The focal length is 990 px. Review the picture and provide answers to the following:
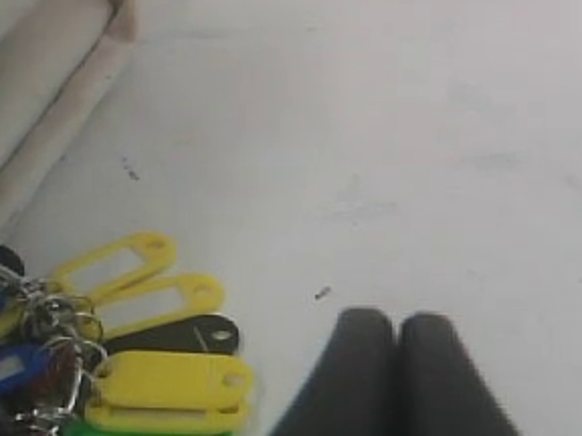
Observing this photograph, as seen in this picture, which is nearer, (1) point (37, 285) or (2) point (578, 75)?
(1) point (37, 285)

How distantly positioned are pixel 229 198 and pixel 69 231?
0.199 ft

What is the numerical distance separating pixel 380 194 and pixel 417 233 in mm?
26

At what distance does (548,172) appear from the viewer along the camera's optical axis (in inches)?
16.35

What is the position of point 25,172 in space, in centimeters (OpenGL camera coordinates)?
(-9.9, 1.8, -38.7)

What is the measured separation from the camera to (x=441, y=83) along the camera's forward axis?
1.529 feet

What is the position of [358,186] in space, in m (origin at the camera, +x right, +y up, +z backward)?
(0.028, 0.013, -0.407)

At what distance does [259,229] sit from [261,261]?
18 mm

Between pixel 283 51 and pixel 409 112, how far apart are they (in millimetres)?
77

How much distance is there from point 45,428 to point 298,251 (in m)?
0.112

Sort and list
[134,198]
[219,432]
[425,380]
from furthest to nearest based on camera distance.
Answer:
[134,198] → [219,432] → [425,380]

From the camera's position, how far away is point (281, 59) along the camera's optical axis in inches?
18.88

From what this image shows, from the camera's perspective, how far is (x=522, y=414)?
322 mm

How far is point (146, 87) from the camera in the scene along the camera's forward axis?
460 millimetres

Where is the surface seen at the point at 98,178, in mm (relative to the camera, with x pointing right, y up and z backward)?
(-77, 16, -410)

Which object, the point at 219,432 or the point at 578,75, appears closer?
the point at 219,432

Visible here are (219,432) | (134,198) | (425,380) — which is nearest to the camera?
(425,380)

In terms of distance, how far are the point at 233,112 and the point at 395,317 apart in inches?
5.47

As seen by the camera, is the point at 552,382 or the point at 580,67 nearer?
the point at 552,382

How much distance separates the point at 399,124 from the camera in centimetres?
44.0

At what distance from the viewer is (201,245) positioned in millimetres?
381

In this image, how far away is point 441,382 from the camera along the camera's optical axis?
0.098m

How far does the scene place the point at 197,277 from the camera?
1.206 feet
